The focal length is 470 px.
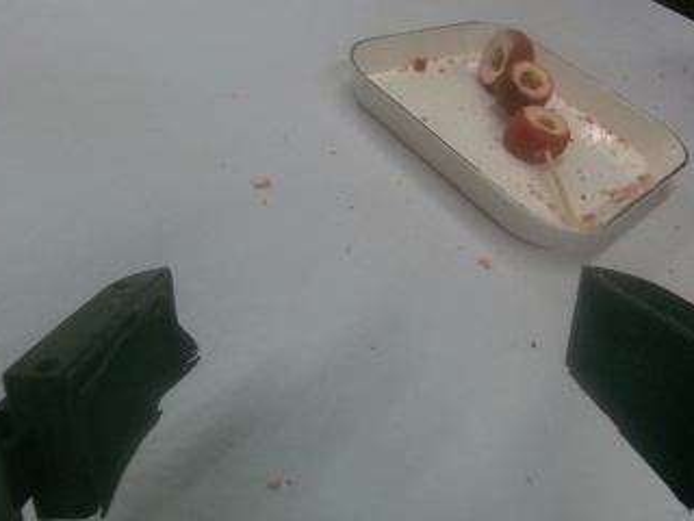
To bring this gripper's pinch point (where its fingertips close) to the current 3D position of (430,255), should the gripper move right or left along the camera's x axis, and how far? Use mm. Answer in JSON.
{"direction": "right", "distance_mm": 27}

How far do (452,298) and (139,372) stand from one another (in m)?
0.124

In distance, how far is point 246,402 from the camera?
13.0 centimetres

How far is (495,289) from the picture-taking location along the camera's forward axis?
0.182 m

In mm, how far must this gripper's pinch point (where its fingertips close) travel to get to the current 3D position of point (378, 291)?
54

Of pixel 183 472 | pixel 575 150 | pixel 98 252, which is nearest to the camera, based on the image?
pixel 183 472

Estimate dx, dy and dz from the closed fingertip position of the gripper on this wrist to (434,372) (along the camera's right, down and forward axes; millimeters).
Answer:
(23, 28, 38)

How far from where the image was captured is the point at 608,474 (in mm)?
145

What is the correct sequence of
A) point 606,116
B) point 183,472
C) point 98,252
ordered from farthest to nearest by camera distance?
point 606,116 → point 98,252 → point 183,472

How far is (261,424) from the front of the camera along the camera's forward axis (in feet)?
0.415

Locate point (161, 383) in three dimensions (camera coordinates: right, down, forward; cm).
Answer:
(-3.1, 2.1, 7.8)

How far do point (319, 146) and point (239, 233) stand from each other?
0.217ft

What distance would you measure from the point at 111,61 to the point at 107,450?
0.205m

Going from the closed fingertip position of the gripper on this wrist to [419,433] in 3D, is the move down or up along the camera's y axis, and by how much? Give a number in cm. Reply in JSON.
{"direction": "down", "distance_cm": 4.3}

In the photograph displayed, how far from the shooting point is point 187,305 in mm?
144

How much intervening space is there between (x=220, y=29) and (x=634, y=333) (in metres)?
0.253

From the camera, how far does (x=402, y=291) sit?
17.0cm

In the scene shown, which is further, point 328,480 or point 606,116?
point 606,116

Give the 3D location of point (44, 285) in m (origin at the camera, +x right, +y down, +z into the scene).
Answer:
(-0.090, 0.007, 0.135)

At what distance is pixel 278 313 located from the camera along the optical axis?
0.151m

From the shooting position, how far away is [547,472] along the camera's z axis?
140mm

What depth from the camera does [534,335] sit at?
0.173m

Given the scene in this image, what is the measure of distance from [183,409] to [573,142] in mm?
246

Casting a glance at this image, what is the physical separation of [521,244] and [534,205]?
0.026 metres

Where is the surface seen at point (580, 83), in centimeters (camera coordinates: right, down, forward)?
(14.3, -10.8, 29.3)

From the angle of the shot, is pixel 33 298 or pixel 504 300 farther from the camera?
pixel 504 300

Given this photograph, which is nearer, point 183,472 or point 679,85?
point 183,472
